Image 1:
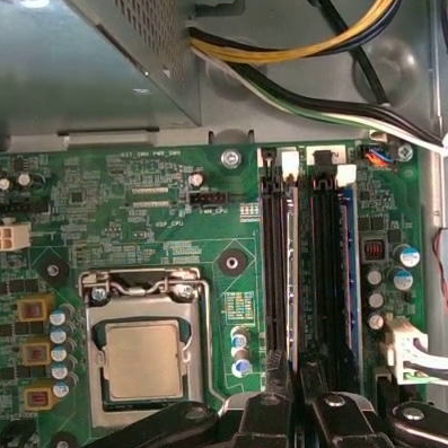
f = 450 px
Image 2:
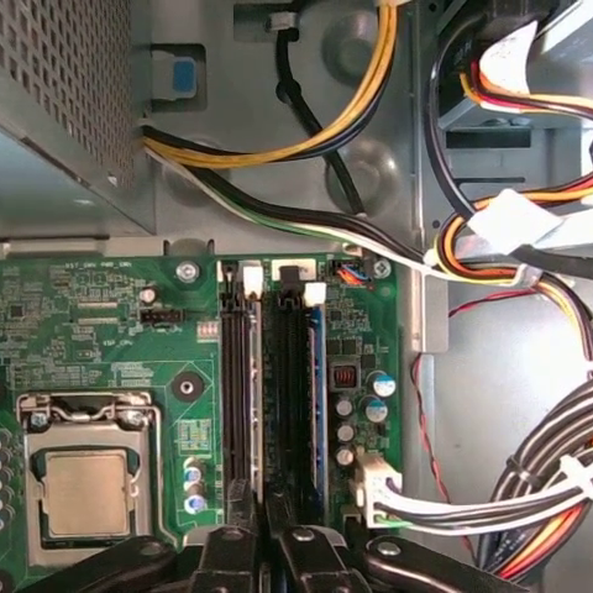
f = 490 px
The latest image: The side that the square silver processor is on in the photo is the left.
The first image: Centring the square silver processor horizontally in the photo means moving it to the right.
